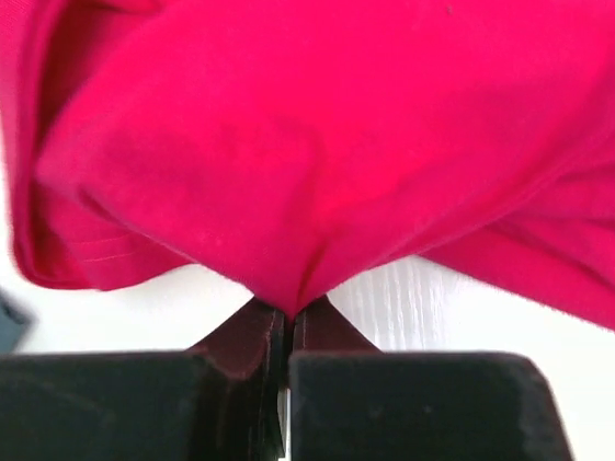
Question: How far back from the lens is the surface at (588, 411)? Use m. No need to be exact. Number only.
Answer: 0.16

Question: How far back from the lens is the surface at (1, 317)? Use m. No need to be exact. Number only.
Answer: 0.19

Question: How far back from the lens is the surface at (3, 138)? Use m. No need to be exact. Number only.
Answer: 0.14

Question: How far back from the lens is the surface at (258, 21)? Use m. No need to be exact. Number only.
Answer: 0.13

